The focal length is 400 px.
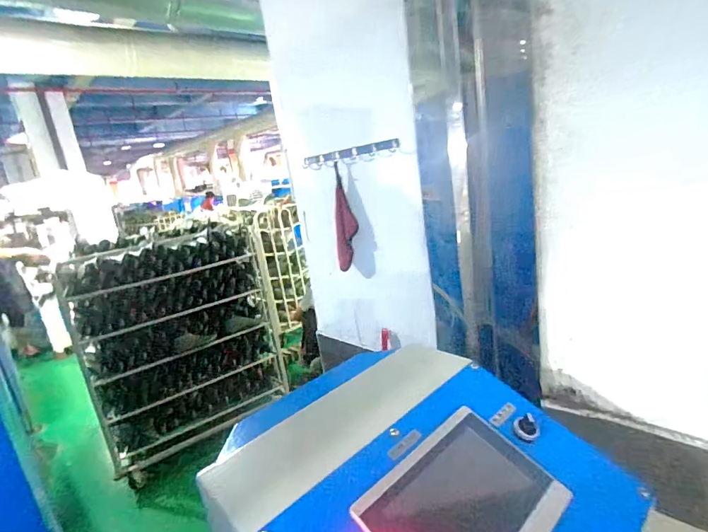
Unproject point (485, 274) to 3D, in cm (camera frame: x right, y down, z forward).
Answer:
(34.6, 2.1, 104.7)

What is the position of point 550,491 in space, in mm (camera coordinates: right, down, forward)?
(215, 246, 436)

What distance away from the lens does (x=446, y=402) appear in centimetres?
52.6

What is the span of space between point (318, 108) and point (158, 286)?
5.062 feet

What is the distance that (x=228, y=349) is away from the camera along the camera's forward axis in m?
2.61

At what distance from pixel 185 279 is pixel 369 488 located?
7.229 ft

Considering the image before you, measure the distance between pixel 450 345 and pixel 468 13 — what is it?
857 mm

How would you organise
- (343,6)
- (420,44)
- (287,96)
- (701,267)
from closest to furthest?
(701,267) < (420,44) < (343,6) < (287,96)

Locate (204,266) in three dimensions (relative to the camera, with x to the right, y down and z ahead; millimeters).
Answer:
(-910, 2, 2429)

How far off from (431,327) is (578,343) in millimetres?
411

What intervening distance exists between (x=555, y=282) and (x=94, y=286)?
223.6cm

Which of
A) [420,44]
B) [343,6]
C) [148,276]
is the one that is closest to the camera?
[420,44]

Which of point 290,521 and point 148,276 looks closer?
point 290,521

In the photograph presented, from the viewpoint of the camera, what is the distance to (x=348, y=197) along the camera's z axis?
131.2 centimetres

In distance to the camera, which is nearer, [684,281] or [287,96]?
[684,281]

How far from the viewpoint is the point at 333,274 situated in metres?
1.51

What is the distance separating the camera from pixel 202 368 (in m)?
2.56

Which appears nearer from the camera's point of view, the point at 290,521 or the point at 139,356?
the point at 290,521

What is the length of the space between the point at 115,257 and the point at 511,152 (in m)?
2.10

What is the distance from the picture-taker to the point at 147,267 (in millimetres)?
2267

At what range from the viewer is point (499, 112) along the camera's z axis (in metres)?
0.91

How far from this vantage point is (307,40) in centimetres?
129.6

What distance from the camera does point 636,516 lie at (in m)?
0.43
